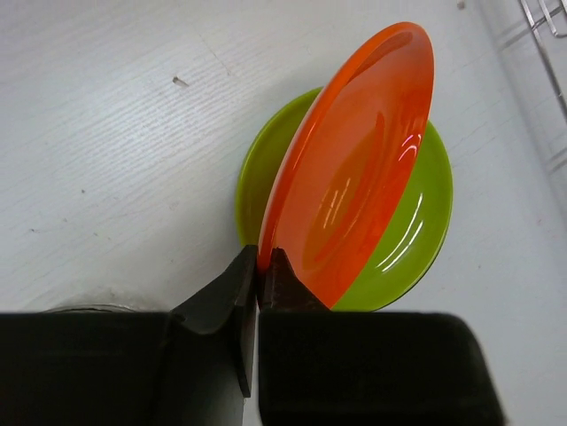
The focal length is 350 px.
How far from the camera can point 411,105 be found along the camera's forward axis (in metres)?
0.19

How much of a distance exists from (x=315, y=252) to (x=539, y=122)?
218 mm

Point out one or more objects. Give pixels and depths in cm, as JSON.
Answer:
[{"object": "lime green plate", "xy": [416, 231], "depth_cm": 24.7}, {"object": "orange plate", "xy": [363, 160], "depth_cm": 20.5}]

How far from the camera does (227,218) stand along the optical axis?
0.751 feet

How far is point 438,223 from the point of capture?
0.24 m

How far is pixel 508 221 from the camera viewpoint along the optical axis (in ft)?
0.91

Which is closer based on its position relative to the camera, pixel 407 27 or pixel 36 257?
pixel 407 27

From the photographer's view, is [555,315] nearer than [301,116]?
No

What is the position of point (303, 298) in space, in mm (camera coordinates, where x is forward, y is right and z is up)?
(89, 7, -21)

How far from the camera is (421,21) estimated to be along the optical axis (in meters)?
0.24

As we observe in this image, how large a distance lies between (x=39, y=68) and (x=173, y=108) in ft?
0.25

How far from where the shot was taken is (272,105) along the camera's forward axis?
0.23 m

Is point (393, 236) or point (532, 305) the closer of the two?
point (393, 236)

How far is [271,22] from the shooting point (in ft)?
0.72

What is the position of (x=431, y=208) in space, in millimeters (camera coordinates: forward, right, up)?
(245, 109, 6)

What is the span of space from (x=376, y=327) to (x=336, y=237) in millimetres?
182

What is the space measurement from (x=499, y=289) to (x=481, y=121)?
5.45 inches

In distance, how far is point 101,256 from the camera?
215 mm
